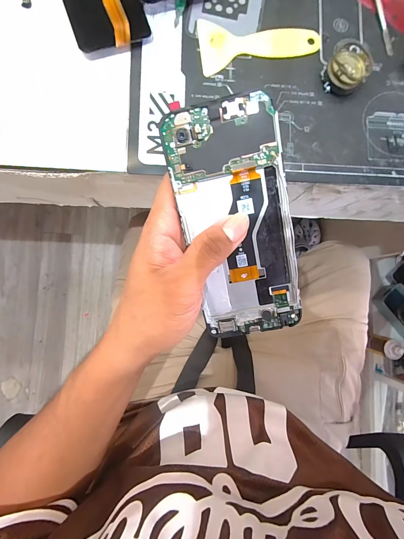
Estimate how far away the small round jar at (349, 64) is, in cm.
27.2
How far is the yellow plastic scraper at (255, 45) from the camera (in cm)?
27.8
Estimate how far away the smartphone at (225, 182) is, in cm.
19.2
